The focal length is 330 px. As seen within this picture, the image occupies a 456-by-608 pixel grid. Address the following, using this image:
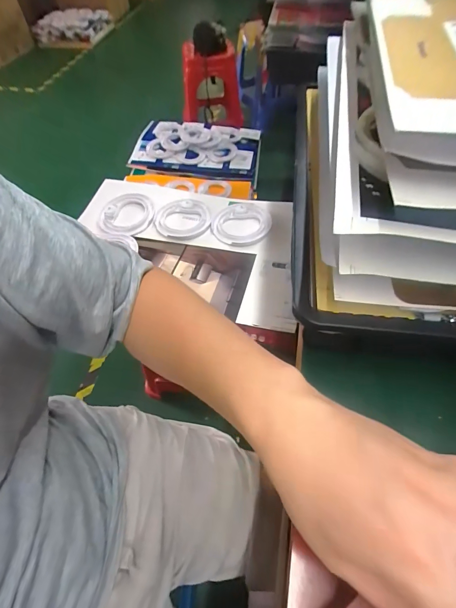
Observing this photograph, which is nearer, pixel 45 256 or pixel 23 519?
pixel 45 256

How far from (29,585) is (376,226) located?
41.2 cm

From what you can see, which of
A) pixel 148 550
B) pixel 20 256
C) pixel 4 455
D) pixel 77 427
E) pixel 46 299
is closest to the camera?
pixel 20 256

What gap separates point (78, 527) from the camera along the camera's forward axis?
0.334 metres

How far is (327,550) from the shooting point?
0.170 meters

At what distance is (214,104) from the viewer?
2001 millimetres

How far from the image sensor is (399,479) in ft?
0.521

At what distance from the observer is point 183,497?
1.381ft

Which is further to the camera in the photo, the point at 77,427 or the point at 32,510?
the point at 77,427

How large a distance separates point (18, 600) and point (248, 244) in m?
0.620

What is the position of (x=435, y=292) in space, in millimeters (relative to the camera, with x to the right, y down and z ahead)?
(183, -10, 289)

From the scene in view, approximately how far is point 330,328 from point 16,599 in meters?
0.354

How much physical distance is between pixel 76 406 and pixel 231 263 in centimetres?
39.2

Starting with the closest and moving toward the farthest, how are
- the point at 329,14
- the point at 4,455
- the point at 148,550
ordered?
the point at 4,455 < the point at 148,550 < the point at 329,14

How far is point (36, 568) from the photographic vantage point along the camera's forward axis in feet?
0.957

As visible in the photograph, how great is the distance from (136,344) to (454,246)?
0.286m

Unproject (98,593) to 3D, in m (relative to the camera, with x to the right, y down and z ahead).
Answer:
(-0.134, 0.300, 0.340)

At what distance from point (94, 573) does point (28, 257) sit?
1.080 ft

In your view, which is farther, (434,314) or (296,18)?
(296,18)

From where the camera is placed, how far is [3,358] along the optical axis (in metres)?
0.247

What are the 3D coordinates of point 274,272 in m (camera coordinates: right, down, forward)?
(0.094, -0.064, 0.667)

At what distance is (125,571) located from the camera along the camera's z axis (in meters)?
0.373

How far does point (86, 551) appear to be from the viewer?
333 millimetres
